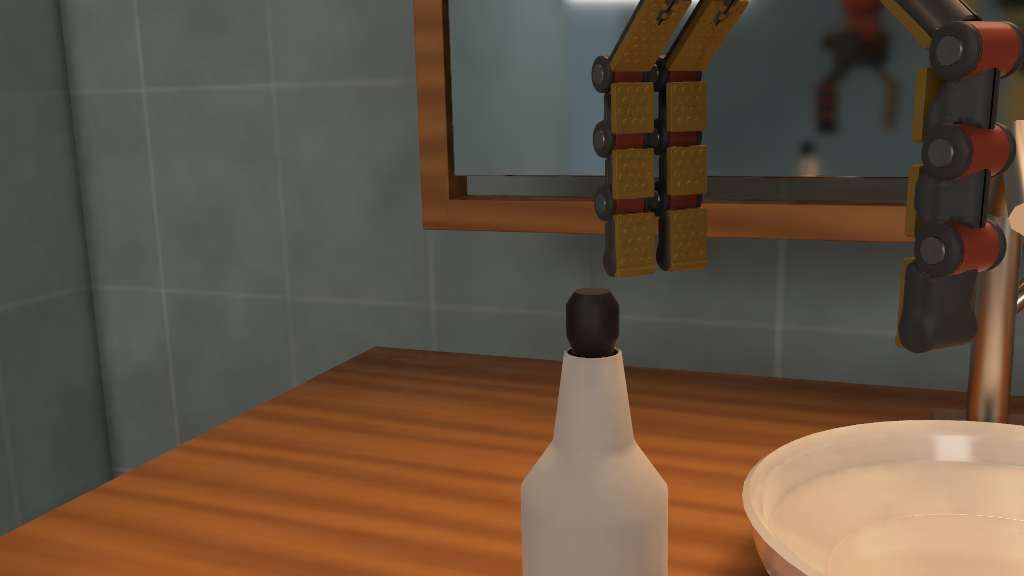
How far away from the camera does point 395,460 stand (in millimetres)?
762

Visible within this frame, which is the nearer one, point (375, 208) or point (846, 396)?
point (846, 396)

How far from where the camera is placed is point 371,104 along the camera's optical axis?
1665 millimetres

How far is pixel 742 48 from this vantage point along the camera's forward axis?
1041 mm

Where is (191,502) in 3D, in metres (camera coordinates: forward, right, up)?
(0.691, -0.234, -0.157)

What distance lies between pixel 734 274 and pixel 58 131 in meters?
1.338

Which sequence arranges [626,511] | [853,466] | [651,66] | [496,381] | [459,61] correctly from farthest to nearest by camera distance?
1. [459,61]
2. [496,381]
3. [853,466]
4. [626,511]
5. [651,66]

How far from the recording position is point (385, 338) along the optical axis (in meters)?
1.746

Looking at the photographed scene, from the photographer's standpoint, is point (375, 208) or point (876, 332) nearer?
point (876, 332)

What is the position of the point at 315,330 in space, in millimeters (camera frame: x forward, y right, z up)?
(1798, -373, -81)

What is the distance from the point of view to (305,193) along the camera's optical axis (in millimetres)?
1747

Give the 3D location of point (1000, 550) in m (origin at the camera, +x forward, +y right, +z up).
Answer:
(0.564, 0.291, -0.156)

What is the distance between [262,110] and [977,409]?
1392 mm

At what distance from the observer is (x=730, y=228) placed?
3.570 feet

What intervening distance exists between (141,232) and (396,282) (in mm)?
575

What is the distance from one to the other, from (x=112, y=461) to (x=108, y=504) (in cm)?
148.9

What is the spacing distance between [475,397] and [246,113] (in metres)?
1.050

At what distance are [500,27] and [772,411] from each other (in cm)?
56.5

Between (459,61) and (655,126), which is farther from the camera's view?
(459,61)

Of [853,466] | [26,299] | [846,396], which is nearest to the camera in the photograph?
[853,466]

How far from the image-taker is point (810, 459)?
0.616 m

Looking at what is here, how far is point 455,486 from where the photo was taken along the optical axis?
70.8cm

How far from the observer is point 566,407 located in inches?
16.60
